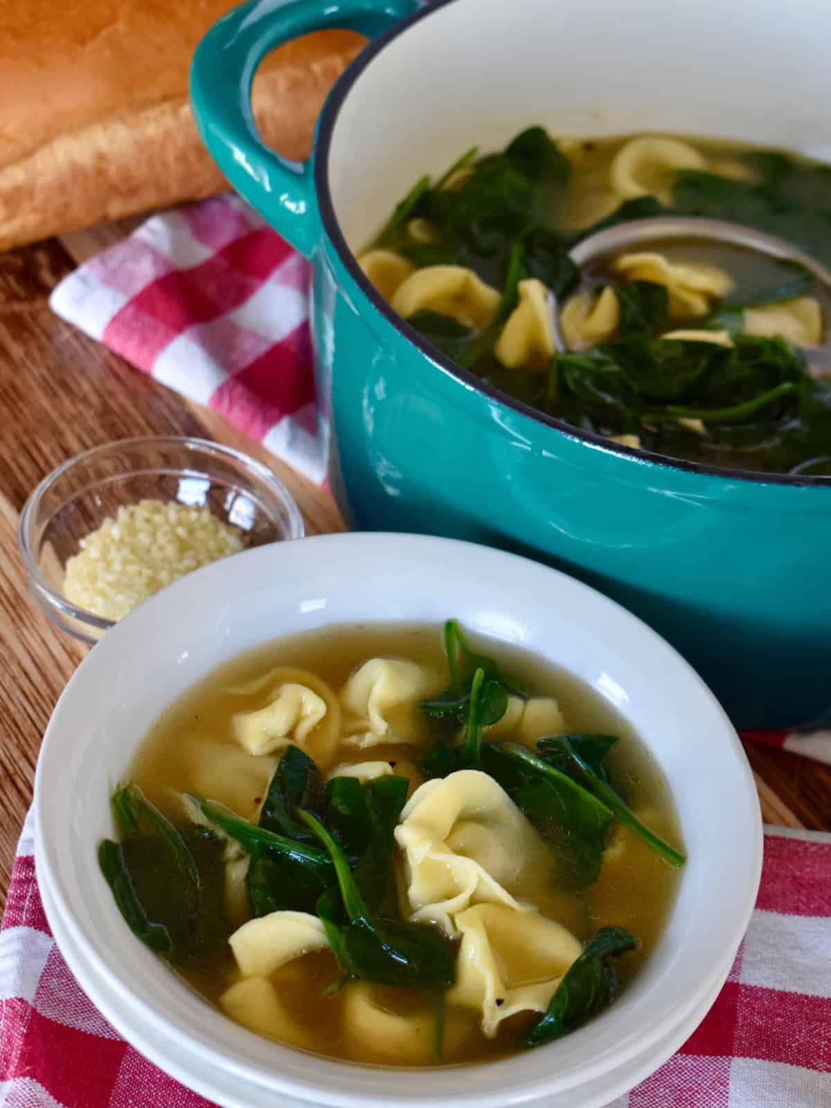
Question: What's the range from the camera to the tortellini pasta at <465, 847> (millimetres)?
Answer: roughly 500 mm

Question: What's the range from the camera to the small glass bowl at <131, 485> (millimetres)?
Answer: roughly 626 mm

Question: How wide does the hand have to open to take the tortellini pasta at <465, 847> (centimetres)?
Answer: roughly 3.8 cm

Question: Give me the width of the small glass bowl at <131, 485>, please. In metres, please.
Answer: roughly 0.080 m

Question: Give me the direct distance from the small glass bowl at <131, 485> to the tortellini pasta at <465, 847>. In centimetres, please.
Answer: roughly 18.7 cm

